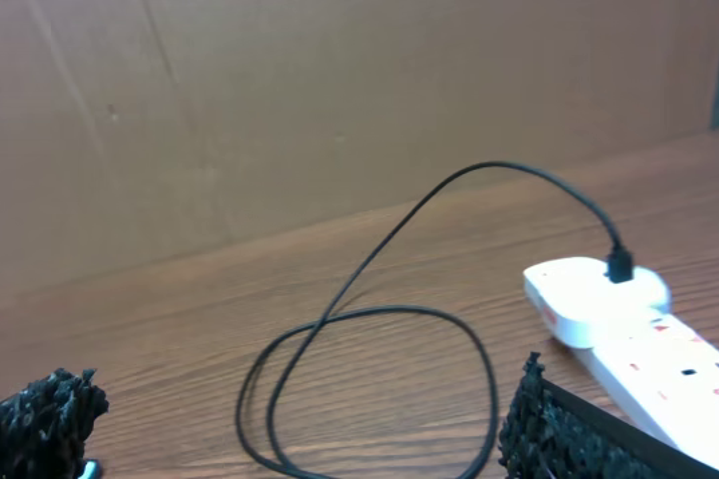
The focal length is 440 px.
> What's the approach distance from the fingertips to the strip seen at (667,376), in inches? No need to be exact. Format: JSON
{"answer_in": 5}
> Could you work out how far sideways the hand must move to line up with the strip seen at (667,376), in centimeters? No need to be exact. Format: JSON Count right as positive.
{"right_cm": 21}
